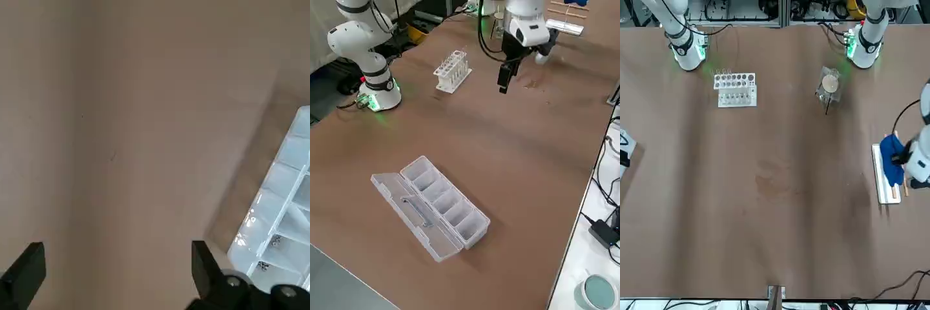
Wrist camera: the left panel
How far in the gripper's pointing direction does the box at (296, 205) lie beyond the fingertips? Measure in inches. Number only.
10.8
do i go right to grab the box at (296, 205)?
yes
